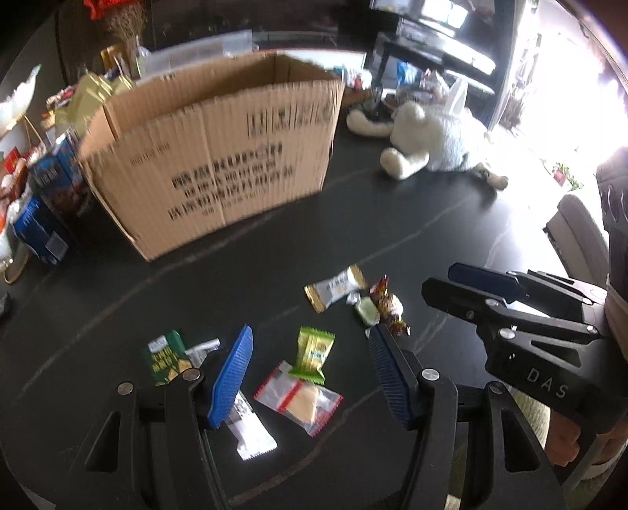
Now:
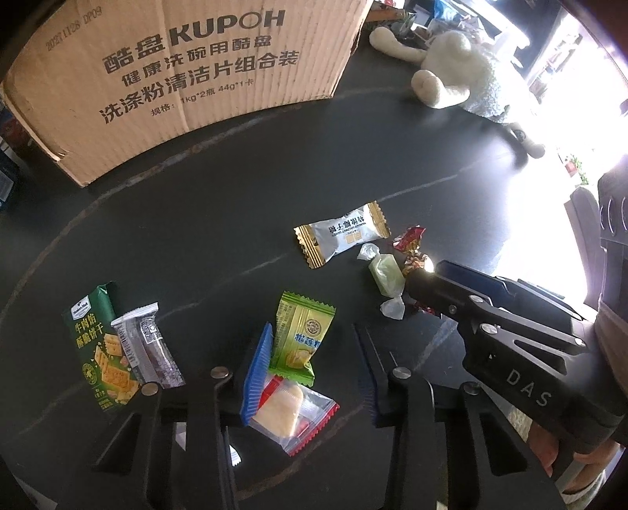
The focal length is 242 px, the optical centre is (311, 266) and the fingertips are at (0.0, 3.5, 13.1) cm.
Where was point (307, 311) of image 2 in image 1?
[317, 337]
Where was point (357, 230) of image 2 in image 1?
[343, 285]
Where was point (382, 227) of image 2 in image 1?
[360, 281]
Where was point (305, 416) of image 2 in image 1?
[320, 406]
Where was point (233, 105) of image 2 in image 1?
[255, 207]
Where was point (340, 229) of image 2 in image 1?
[333, 285]
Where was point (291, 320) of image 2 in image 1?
[307, 343]
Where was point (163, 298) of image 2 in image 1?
[221, 336]
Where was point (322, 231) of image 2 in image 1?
[322, 288]
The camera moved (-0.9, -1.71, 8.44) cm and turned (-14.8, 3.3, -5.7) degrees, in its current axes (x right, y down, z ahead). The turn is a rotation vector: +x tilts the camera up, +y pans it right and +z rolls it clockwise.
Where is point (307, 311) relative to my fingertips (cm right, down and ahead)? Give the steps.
Match in image 1: (317, 337)
Lens distortion: too large to triangulate
Depth by eye ≈ 13.1 cm
Right of the camera = (x - centre x) * depth / focal length = (307 - 311) * 13.1 / 242 = -0.2 cm
Down from the camera = (y - centre y) * depth / focal length = (311 - 266) * 13.1 / 242 = 2.4 cm
From the fingertips = (right, down, depth) - fingertips = (-0.2, 2.4, 13.1) - (0.0, 3.5, 13.1) = (-0.2, -1.1, 0.0) cm
Between the fingers? yes
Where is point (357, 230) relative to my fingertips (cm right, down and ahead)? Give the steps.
Match in image 1: (343, 285)
Lens distortion: small
Without the rotation = (343, 285) rotated by (14.8, -3.3, 5.7) degrees = (330, 225)
Parallax in x = 330 - 357 = -27 px
Pixels from centre = 330 - 311 = 19 px
Depth = (focal length * move right - pixels from centre * move ahead) / parallax = (242 * (-0.9) - 19 * 8.44) / (-27) = (-217.8 - 160.36) / (-27) = -378.16 / (-27) = 14.0 cm
Right of the camera = (x - centre x) * depth / focal length = (357 - 311) * 14.0 / 242 = 2.7 cm
Down from the camera = (y - centre y) * depth / focal length = (230 - 266) * 14.0 / 242 = -2.1 cm
From the fingertips = (right, down, depth) - fingertips = (2.7, -2.1, 14.0) - (0.0, 3.5, 13.1) = (2.7, -5.6, 0.9) cm
Between the fingers? no
